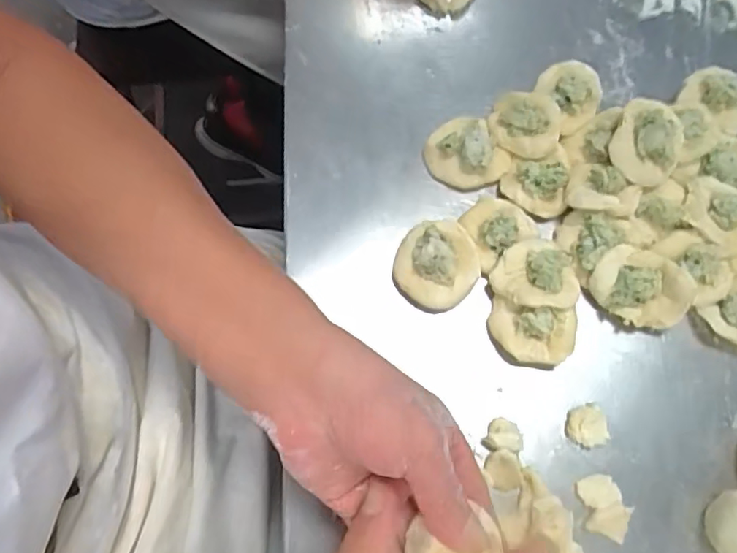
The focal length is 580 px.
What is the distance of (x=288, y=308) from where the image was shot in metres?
0.28

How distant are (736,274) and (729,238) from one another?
25 mm

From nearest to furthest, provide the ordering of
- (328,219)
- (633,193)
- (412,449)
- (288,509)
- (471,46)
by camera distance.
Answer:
(412,449) → (288,509) → (633,193) → (328,219) → (471,46)

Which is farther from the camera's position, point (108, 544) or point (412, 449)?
point (108, 544)

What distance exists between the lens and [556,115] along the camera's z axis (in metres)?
0.42

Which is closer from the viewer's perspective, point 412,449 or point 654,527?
point 412,449

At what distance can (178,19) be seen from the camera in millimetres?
621

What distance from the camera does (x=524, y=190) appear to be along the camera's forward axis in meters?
0.41

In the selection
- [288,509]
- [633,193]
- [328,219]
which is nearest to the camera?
[288,509]

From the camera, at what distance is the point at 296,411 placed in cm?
26.5

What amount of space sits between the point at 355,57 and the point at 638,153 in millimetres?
242

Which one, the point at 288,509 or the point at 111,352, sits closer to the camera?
the point at 288,509

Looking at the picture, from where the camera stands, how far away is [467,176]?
0.42 metres

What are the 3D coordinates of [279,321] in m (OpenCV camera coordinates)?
(-0.041, 0.021, 0.273)

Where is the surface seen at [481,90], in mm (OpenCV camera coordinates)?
(100, -164, 512)

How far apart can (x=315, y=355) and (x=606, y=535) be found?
234 mm

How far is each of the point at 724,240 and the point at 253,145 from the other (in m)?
0.86

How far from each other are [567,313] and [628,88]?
202mm

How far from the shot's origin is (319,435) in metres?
0.27

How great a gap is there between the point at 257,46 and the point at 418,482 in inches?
22.46

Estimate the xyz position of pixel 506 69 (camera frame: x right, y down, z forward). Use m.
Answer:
(0.118, -0.178, 0.496)

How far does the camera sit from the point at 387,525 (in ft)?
0.93

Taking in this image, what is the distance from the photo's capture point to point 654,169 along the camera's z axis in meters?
0.40
